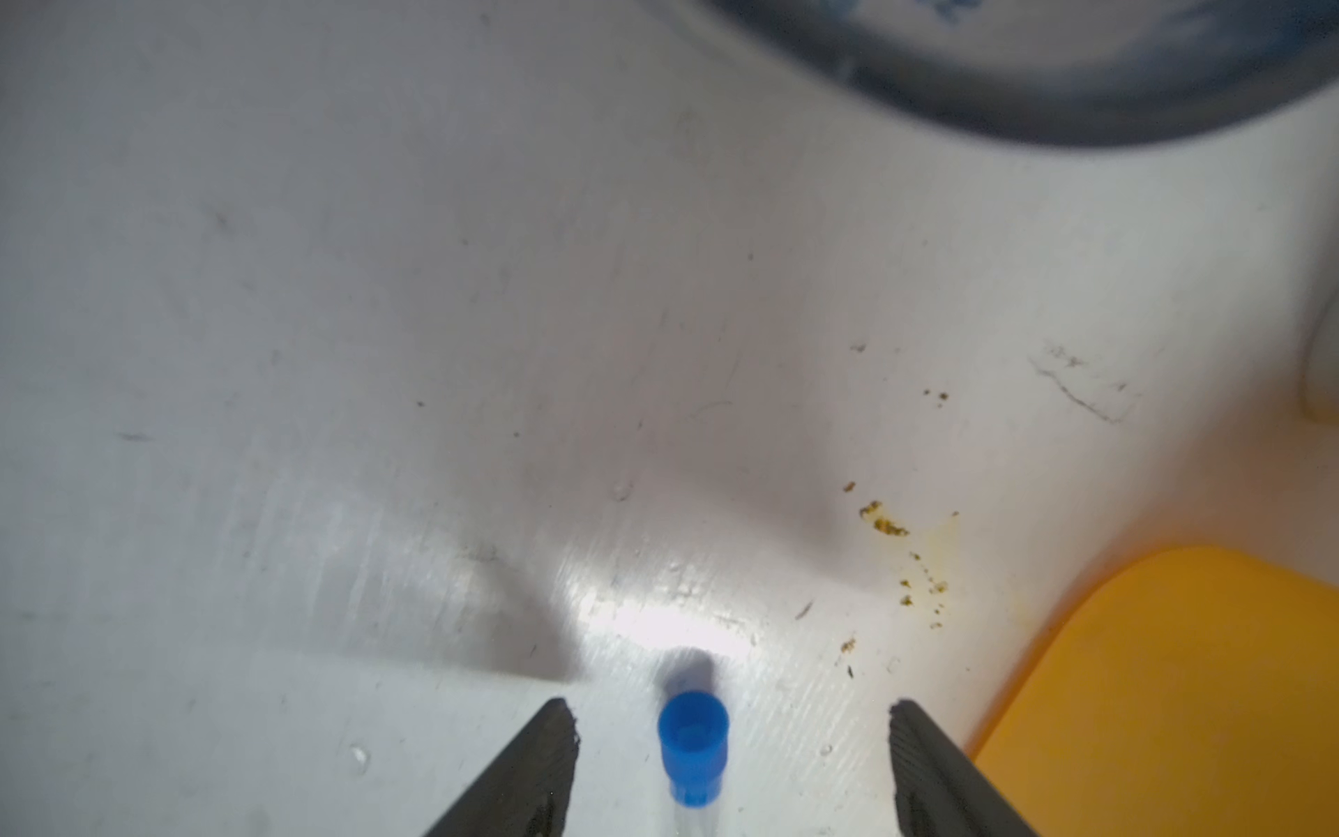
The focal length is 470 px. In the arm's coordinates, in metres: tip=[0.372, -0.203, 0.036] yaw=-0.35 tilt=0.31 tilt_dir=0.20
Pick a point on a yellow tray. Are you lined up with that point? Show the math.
Yellow tray: pixel (1169, 722)
Spot straight below the gripper: (685, 650)
Error right in the image: about 0.105 m
Error up in the image: about -0.013 m
Image right, in the arm's axes = (cos(yaw), sin(yaw)) = (cos(-0.35), sin(-0.35)) = (0.939, -0.343)
Image up, in the arm's axes = (-sin(yaw), cos(yaw)) = (0.343, 0.939)
Move = error right * image right + error up * image up = 0.105 * (0.939, -0.343) + (-0.013) * (0.343, 0.939) = (0.094, -0.048) m
New position = tip + move = (0.372, -0.203) + (0.094, -0.048) = (0.466, -0.251) m
Length of the move = sqrt(0.094^2 + (-0.048)^2) = 0.106 m
Lined up (within 0.02 m)? 0.106 >= 0.02, so no
